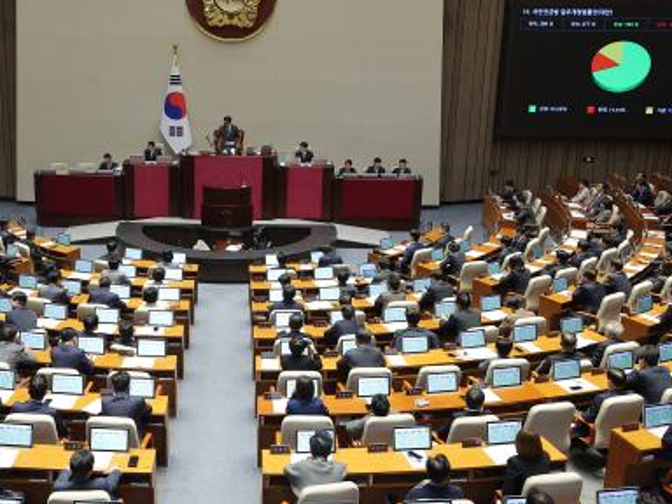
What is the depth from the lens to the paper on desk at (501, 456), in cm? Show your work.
Edges: (484, 452), (516, 450)
Real size across the view ~ 28.1 cm
Size in pixels = sqrt((516 - 484)**2 + (452 - 450)**2) = 32 px
Focal length ~ 880 px
Depth = focal length * real size / size in pixels = 880 * 28.1 / 32 = 772.8 cm
